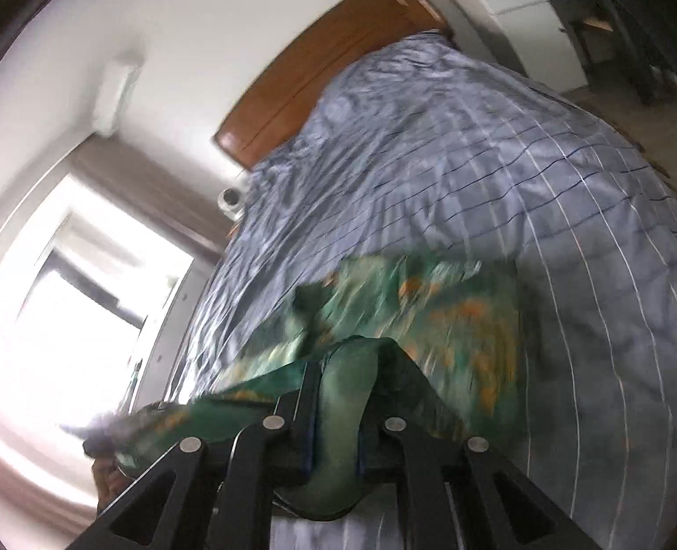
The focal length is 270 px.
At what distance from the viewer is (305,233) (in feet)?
2.522

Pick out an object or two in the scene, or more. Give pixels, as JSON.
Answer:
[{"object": "bright window", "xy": [73, 324]}, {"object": "jacket", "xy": [449, 310]}]

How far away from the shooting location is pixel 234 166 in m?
2.209

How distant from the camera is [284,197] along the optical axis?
1.204 m

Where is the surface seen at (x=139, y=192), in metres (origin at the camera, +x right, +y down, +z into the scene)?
(-1.936, -0.859, 2.067)

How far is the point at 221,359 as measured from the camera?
2.302 ft

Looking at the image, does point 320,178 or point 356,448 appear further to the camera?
point 320,178

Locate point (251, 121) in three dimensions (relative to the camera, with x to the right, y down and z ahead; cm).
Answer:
(-61.4, -112.7, 168.4)

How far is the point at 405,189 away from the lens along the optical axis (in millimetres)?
523

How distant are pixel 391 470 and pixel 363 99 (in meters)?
1.373

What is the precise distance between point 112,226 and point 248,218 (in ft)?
6.939

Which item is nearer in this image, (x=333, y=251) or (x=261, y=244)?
(x=333, y=251)

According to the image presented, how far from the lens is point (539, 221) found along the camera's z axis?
25.4 cm

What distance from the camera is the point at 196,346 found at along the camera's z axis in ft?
3.126

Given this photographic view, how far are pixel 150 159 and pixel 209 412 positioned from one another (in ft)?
10.137

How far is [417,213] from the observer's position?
0.452 meters

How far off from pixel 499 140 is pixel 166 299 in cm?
334.6

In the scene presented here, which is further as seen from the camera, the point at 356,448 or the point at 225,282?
the point at 225,282
